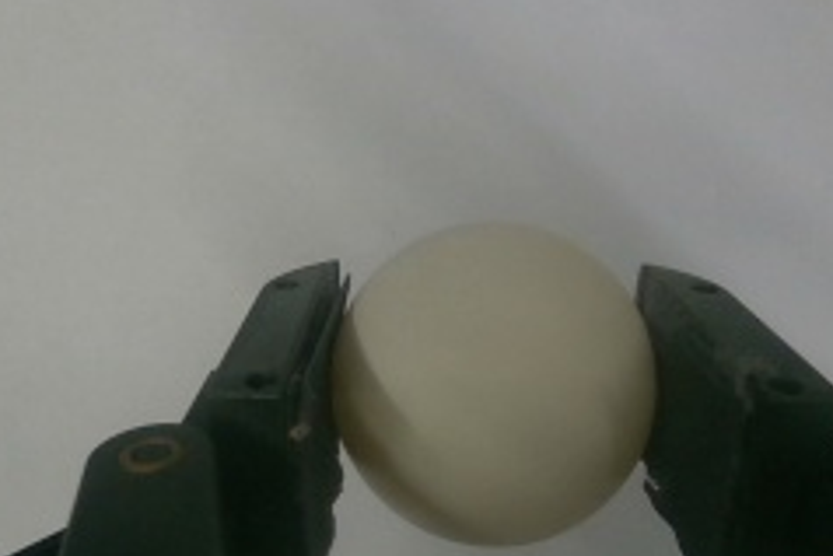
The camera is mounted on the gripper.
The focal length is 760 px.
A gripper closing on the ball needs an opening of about 0.04 metres.
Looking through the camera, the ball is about 0.08 metres away.
